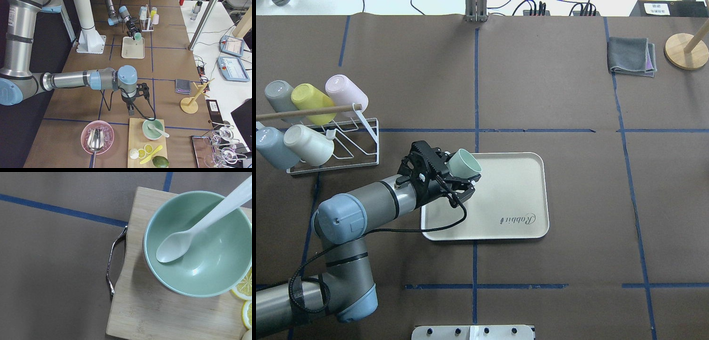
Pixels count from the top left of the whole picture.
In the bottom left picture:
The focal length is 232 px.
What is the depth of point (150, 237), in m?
0.32
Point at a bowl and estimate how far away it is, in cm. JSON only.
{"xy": [204, 258], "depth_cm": 33.9}
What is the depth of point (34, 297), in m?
0.38
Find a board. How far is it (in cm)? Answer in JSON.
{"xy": [164, 313], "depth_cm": 36.0}
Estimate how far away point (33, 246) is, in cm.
37.8
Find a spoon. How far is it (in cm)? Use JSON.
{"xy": [179, 246], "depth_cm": 32.7}
